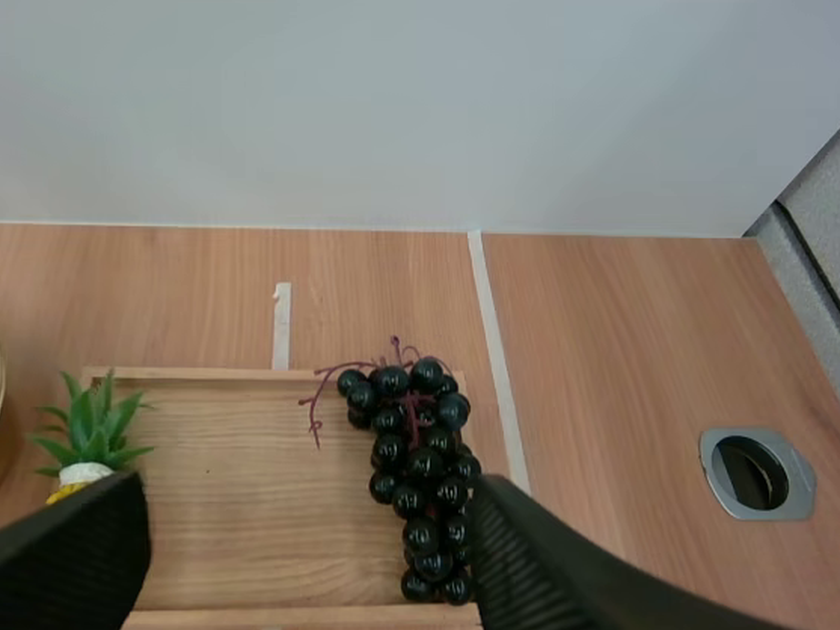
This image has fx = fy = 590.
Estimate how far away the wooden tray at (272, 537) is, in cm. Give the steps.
Physical span ≈ 15.8 cm
Edges: (294, 370), (299, 624)
Apparent span = √((299 - 294)² + (624 - 370)²) = 254 px
Distance = focal length × physical span / apparent span = 590 × 15.8 / 254 = 36.7 cm
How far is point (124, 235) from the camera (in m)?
0.483
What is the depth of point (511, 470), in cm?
40.2
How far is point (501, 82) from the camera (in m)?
0.390
